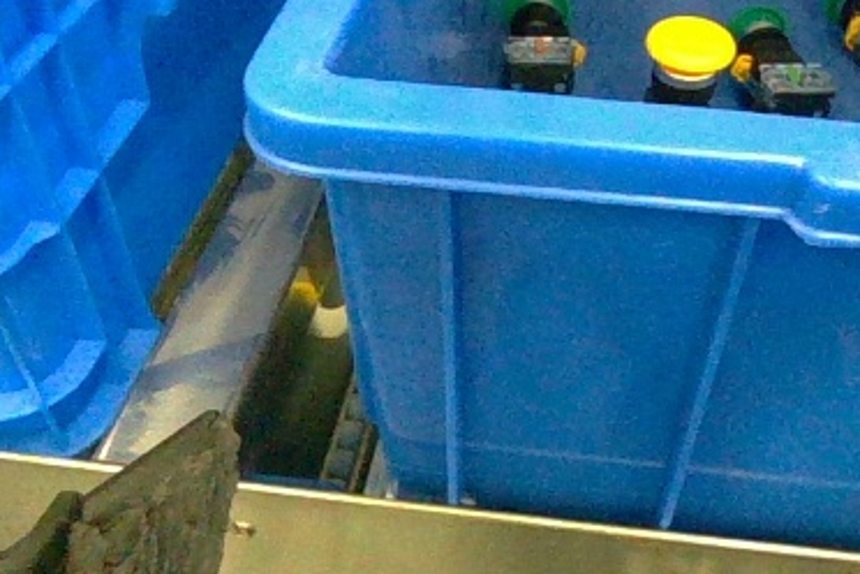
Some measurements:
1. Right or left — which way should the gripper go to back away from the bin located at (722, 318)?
left
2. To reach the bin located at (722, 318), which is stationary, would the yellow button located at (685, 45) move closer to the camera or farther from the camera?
closer
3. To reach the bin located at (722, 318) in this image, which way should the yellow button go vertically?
down
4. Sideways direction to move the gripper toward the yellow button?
right
